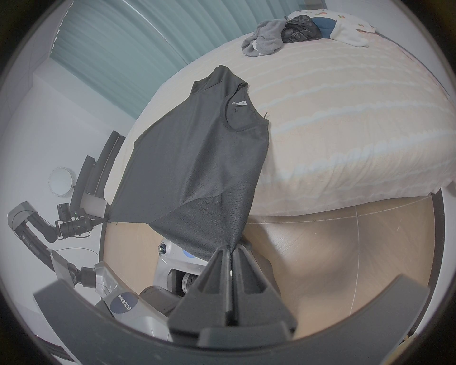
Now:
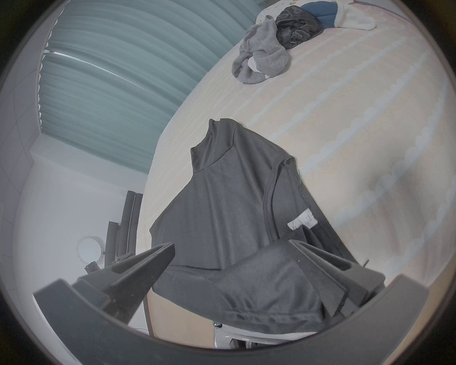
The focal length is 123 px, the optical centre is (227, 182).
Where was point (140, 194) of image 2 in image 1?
[123, 137]
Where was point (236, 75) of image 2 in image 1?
[243, 49]
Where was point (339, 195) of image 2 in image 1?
[263, 98]
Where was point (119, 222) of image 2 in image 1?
[96, 159]
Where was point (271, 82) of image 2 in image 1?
[260, 57]
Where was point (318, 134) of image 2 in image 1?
[266, 78]
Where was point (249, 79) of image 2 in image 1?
[249, 53]
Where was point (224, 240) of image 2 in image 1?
[195, 124]
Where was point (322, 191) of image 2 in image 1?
[256, 97]
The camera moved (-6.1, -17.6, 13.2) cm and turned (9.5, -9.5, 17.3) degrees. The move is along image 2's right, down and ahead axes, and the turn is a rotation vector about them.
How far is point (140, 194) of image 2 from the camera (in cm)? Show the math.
Same point in image 1: (123, 137)
Lens distortion: too large to triangulate
Estimated depth ≈ 205.7 cm
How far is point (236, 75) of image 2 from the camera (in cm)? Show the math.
Same point in image 1: (243, 49)
Lens distortion: too large to triangulate
Estimated depth ≈ 35.1 cm
